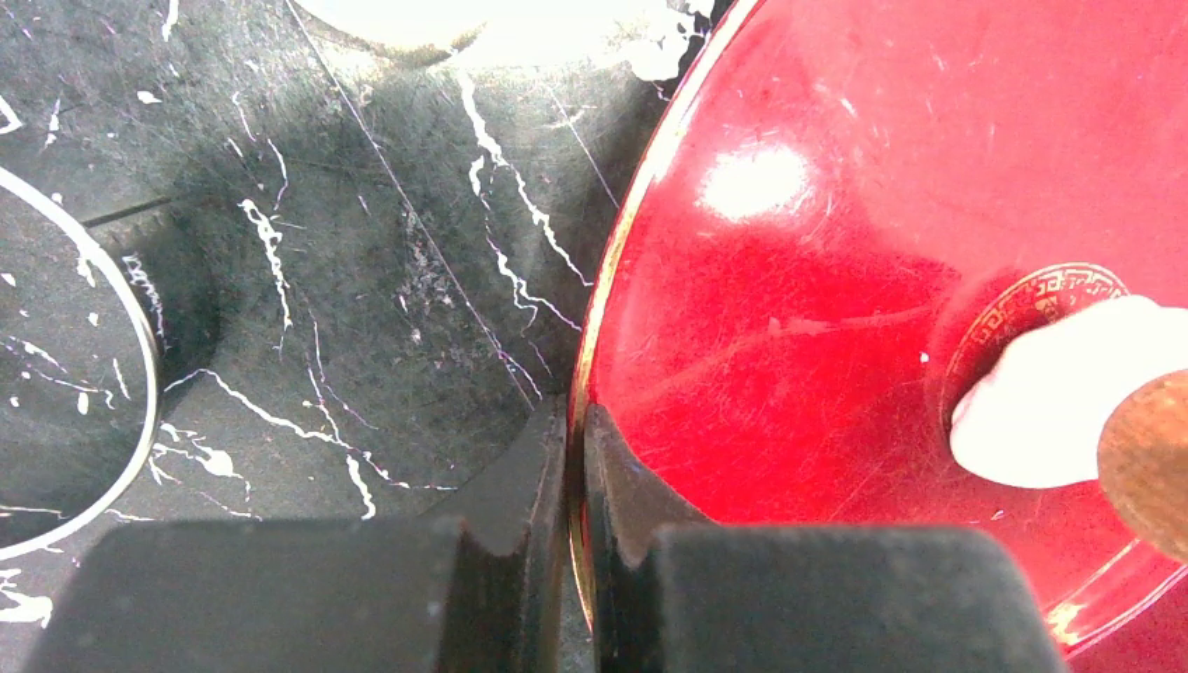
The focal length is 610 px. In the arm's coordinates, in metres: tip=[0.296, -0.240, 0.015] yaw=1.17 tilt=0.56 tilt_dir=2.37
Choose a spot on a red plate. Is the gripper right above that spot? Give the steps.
Red plate: at (909, 188)
Going straight down, the gripper lands at: (572, 411)
Error right in the image ≈ 0.084 m
Error up in the image ≈ 0.053 m
Image right, in the arm's axes = (cos(yaw), sin(yaw)) = (cos(1.17), sin(1.17)) = (0.390, 0.921)
Image up, in the arm's axes = (-sin(yaw), cos(yaw)) = (-0.921, 0.390)
Move = error right × image right + error up × image up = 0.084 × (0.390, 0.921) + 0.053 × (-0.921, 0.390) = (-0.016, 0.098) m
Target = tip + move = (0.296, -0.240) + (-0.016, 0.098) = (0.280, -0.142) m
Distance to move = √((-0.016)² + 0.098²) = 0.099 m
Lined up (within 0.02 m)? 0.099 ≥ 0.02, so no
